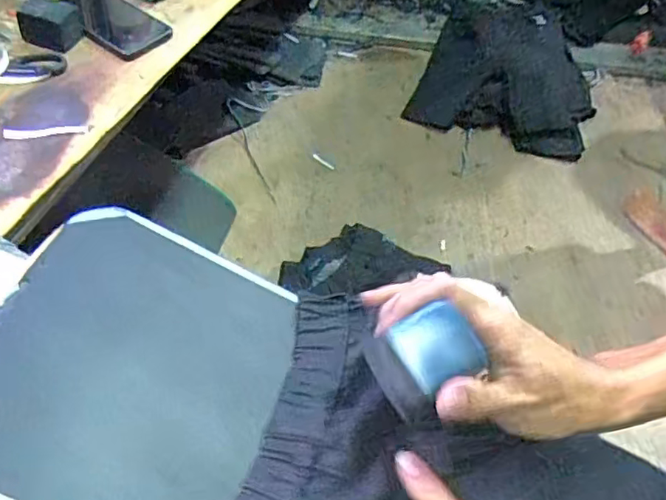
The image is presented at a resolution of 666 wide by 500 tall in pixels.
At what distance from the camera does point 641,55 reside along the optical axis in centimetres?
215.4

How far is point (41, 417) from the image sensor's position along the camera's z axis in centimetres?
40.4

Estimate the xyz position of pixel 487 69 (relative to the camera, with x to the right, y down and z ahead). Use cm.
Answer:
(45.7, -55.7, 191.7)

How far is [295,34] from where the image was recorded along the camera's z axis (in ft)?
6.28

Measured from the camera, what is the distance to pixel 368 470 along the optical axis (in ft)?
1.32

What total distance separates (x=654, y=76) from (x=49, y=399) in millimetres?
2176

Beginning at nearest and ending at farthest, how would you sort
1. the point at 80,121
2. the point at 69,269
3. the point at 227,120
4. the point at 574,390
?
the point at 574,390 < the point at 69,269 < the point at 80,121 < the point at 227,120

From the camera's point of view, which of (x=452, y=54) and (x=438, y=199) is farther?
(x=452, y=54)

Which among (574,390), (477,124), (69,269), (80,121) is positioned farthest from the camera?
(477,124)

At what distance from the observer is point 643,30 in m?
2.24

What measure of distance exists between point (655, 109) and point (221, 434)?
1.97 metres

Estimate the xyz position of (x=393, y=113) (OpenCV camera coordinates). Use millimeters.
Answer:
(174, -427, 1886)

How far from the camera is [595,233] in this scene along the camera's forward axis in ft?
5.62

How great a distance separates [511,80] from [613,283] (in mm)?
693

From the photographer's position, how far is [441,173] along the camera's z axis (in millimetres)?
1779

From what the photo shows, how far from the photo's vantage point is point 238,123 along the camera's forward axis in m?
1.71

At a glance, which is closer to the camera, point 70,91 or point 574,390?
point 574,390

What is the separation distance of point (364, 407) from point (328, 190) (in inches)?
50.29

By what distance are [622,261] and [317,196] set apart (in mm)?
805

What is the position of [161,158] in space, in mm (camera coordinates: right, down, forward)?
(-474, -251, 1535)

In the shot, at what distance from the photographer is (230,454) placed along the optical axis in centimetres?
41.0

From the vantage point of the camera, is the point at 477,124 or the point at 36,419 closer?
the point at 36,419

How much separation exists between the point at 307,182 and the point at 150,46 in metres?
1.01
